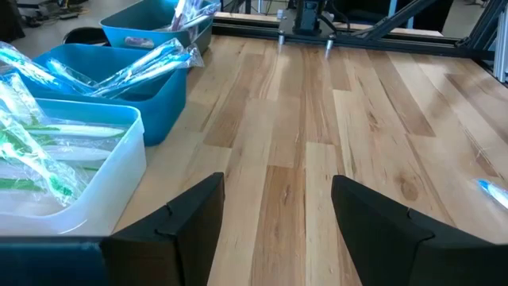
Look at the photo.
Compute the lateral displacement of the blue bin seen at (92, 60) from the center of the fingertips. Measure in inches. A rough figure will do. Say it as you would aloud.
ten inches to the left
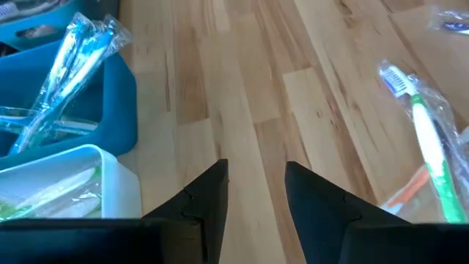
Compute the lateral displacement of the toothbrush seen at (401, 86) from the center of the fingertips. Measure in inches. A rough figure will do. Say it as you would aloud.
six inches to the right
